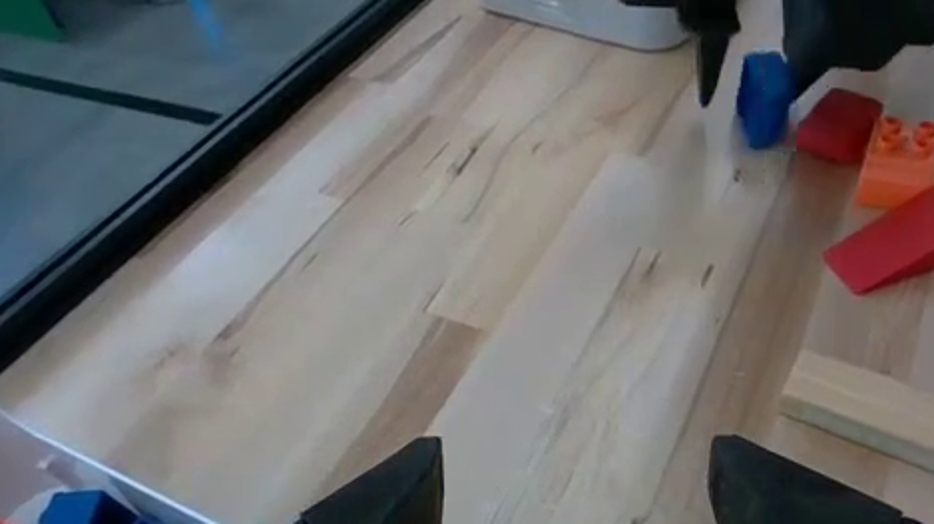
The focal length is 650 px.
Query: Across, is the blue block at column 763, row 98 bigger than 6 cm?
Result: No.
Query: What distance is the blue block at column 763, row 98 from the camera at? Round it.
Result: 35 cm.
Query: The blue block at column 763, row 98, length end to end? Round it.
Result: 5 cm.
